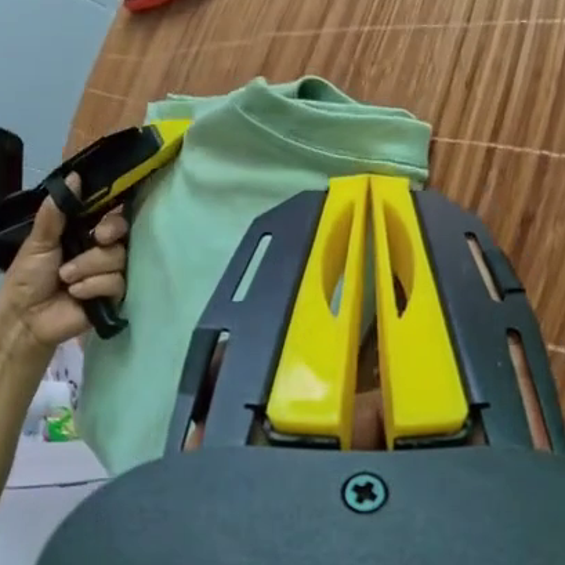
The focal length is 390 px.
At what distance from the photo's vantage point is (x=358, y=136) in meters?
0.176

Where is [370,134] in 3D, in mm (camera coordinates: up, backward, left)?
(70, -172, -41)

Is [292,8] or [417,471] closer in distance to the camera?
[417,471]

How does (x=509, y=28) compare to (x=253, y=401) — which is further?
(x=509, y=28)

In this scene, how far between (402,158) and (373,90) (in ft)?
0.174

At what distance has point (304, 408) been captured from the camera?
0.224 ft

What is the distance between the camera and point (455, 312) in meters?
0.074

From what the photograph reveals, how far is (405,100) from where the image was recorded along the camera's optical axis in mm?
175

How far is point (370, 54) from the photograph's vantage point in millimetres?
192

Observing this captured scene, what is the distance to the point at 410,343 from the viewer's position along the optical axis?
2.84 inches

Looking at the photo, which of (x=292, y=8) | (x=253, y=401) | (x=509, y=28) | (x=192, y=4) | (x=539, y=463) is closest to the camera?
(x=539, y=463)

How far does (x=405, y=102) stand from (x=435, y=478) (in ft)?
0.585

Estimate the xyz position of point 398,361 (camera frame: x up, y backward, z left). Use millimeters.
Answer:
(-15, -70, -21)

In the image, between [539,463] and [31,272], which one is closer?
[539,463]

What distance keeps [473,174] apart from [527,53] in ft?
0.207

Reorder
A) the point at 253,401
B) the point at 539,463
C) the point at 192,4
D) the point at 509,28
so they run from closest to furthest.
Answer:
the point at 539,463 < the point at 253,401 < the point at 509,28 < the point at 192,4

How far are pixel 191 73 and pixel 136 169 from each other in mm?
155

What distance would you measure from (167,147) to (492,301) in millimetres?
253

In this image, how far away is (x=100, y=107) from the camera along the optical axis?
0.564 m

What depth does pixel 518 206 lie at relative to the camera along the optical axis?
13.4cm

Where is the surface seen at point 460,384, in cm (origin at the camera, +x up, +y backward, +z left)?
(-2.0, -6.5, -3.1)

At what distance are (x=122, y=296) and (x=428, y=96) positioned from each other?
26.9 cm

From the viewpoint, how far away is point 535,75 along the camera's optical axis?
12.5 centimetres
